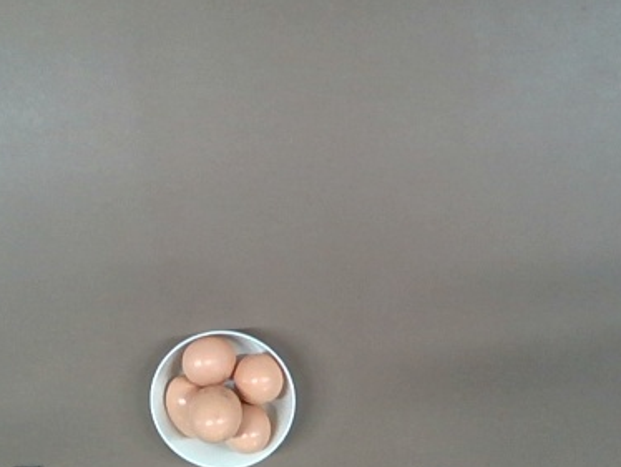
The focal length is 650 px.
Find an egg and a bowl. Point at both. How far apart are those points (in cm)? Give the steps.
Egg: at (208, 358), depth: about 51.3 cm
Bowl: at (208, 456), depth: about 53.7 cm
Gap across the image: about 8.6 cm
Depth gap = 53.7 - 51.3 = 2.4 cm
Straight-line distance = sqrt(gap across the image^2 + depth gap^2) = sqrt(8.6^2 + 2.4^2) = 8.9 cm
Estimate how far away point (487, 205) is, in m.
0.547
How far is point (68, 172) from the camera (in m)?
0.545
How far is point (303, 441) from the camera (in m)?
0.576
